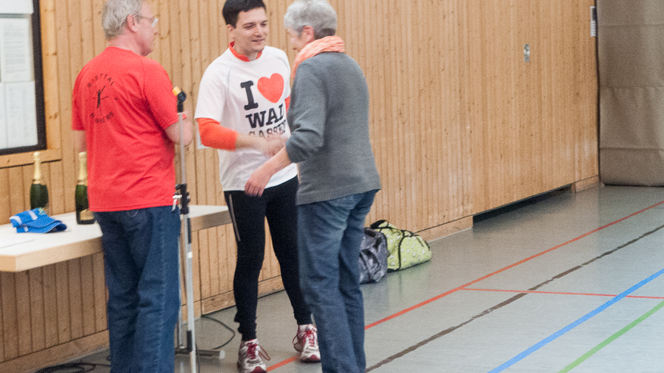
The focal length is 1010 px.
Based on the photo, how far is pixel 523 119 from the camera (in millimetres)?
9755

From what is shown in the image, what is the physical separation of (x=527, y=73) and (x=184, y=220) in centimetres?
719

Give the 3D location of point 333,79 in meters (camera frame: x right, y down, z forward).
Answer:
(0.01, -0.40, 3.75)

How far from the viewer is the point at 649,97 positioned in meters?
11.4

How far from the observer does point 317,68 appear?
3.73 metres

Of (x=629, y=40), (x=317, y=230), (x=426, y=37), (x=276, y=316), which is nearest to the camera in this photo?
(x=317, y=230)

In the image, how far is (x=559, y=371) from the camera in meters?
4.34

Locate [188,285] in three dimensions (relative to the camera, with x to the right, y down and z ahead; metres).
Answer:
(-0.45, 0.31, 3.15)

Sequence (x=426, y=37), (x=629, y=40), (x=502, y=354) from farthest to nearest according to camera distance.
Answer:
1. (x=629, y=40)
2. (x=426, y=37)
3. (x=502, y=354)

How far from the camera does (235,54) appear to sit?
444cm

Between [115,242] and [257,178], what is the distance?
0.60m

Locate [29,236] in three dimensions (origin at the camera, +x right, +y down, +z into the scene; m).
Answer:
(-1.20, 0.20, 4.01)

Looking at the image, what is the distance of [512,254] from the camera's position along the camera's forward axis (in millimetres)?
7307

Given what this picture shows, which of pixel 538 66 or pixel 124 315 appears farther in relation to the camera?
pixel 538 66

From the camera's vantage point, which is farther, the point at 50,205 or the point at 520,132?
the point at 520,132

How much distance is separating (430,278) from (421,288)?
1.15 feet

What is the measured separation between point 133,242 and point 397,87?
398cm

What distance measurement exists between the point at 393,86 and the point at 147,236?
390cm

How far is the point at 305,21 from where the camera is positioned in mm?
3845

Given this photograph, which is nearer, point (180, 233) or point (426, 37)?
point (180, 233)

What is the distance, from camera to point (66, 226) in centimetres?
417

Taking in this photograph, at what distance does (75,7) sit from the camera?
4.80 metres

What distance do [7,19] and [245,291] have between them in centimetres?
163
